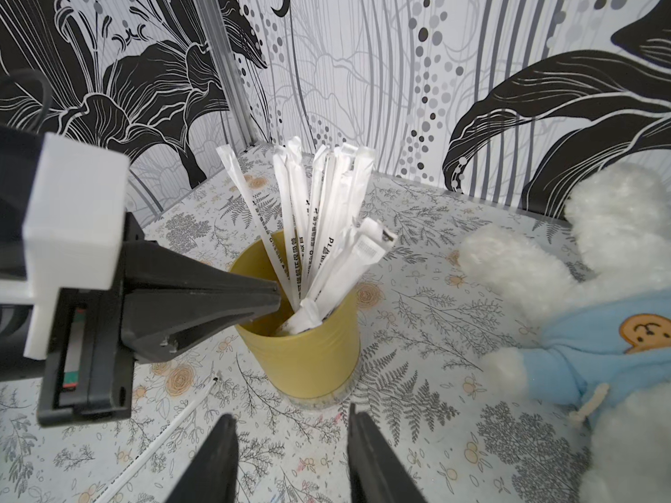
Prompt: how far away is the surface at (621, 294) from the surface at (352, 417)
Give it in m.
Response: About 0.311 m.

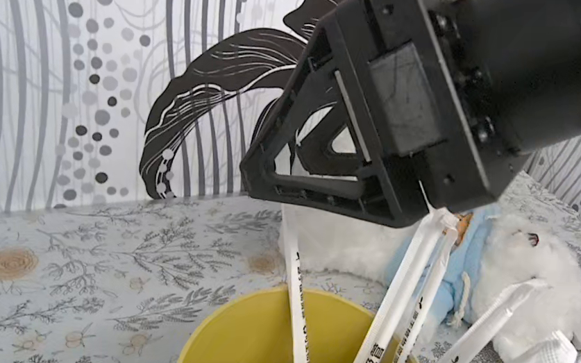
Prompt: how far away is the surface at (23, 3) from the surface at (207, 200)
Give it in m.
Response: About 0.258 m.

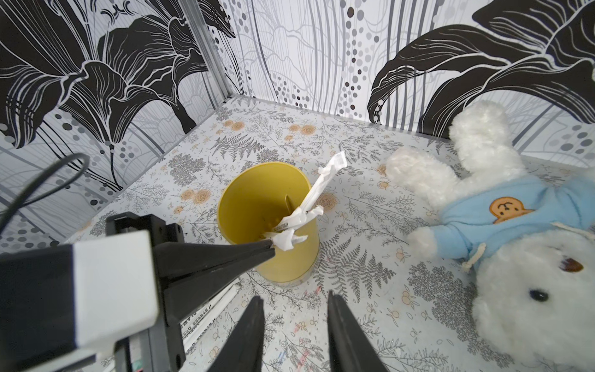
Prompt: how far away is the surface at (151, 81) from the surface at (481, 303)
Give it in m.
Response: About 0.818 m.

